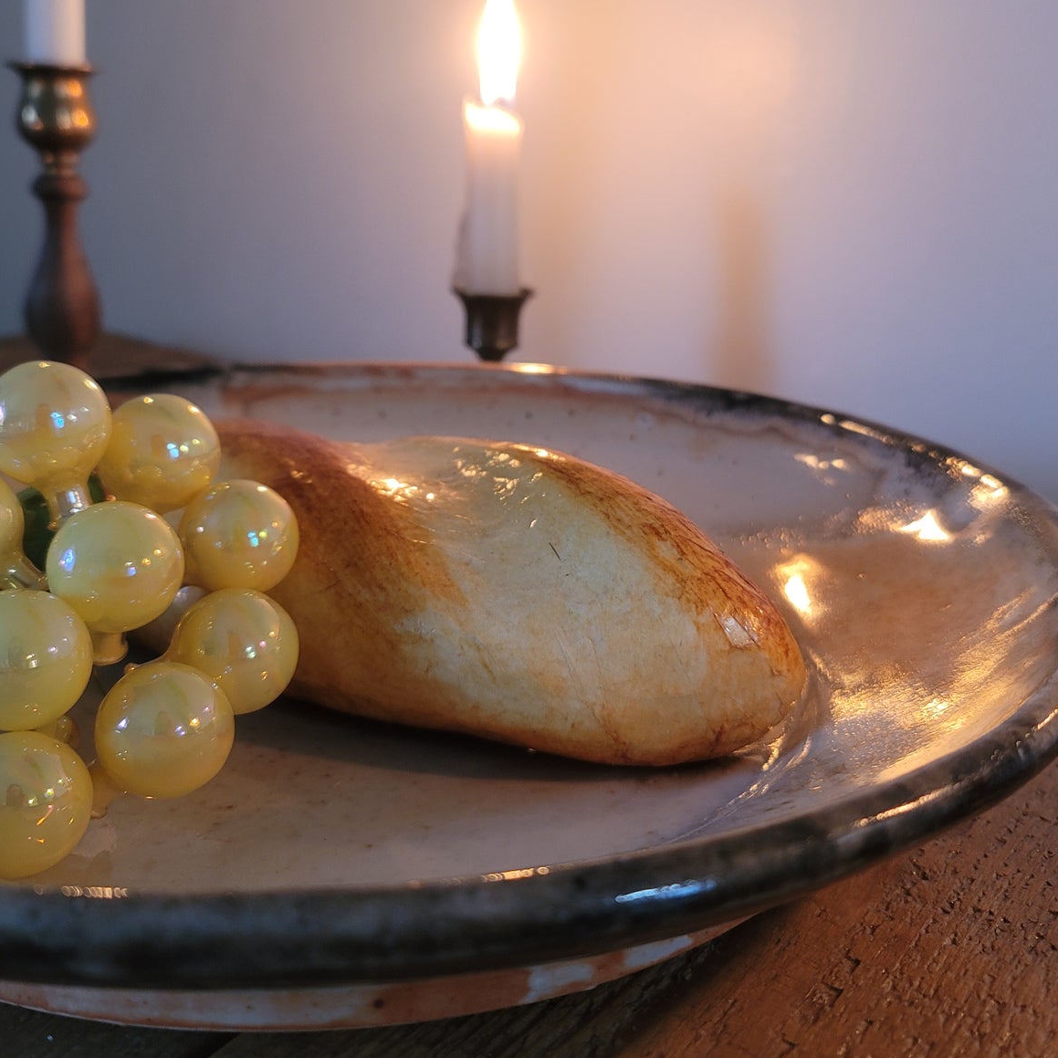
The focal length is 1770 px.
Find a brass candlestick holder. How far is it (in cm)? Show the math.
Location: (60, 199)
Endpoints: (54, 66), (68, 361)
Apparent size = √((68 − 54)² + (361 − 66)²) = 295 px
Real size ≈ 9.9 cm
Distance from the camera = focal length × real size / apparent size = 1770 × 9.9 / 295 = 59.4 cm
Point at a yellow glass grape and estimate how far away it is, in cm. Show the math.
Location: (47, 430)
Endpoints: (18, 364), (81, 508)
Apparent size = √((81 − 18)² + (508 − 364)²) = 157 px
Real size ≈ 3.0 cm
Distance from the camera = focal length × real size / apparent size = 1770 × 3.0 / 157 = 33.8 cm
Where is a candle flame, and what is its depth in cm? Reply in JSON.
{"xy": [498, 41], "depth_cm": 56.1}
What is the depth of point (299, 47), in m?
0.719
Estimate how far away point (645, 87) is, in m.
0.620
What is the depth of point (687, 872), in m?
0.256
